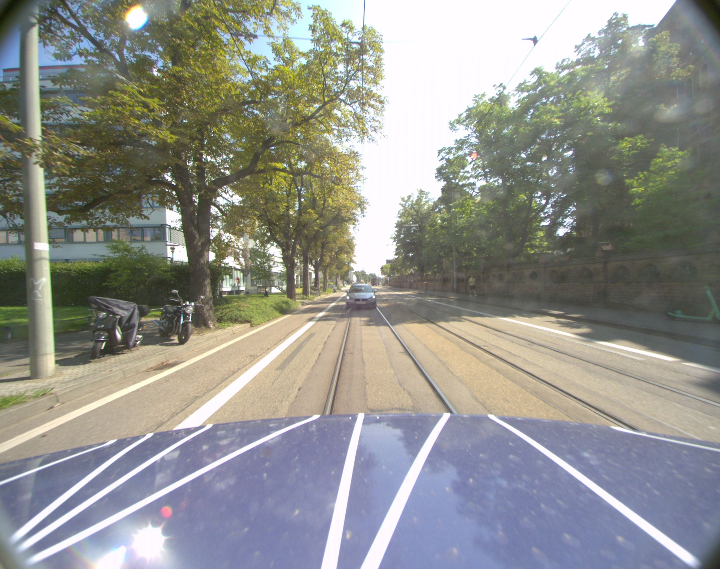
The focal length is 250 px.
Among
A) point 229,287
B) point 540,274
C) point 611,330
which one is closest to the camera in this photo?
point 611,330

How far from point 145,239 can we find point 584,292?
1326 inches

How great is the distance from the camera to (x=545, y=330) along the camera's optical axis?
8.21 metres

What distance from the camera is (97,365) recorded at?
5.47m

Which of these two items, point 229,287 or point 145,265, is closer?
point 145,265

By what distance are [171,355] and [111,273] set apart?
16.4 meters

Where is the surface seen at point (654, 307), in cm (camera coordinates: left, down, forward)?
(-1048, 70, 903)

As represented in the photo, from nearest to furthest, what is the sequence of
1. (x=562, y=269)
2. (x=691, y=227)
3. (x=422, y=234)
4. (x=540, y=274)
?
(x=691, y=227), (x=562, y=269), (x=540, y=274), (x=422, y=234)

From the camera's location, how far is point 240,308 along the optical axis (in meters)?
10.8

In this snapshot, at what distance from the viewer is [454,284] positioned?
2811 centimetres

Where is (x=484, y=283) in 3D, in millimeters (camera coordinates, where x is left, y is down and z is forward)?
(-10348, -351, 21230)

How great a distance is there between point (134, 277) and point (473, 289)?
2513 centimetres

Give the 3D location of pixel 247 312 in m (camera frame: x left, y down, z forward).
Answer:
(4.97, 1.11, 11.05)

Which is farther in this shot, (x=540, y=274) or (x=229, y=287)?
(x=229, y=287)

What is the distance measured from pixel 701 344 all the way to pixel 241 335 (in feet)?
41.4

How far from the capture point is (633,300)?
32.0ft

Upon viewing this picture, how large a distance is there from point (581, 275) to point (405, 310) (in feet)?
28.2

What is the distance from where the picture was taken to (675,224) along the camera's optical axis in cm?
983

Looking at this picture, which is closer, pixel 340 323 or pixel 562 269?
pixel 340 323

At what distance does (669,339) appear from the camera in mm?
6517

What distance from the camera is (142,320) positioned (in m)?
6.53

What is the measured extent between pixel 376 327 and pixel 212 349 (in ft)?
17.6

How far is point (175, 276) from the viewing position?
1741 centimetres
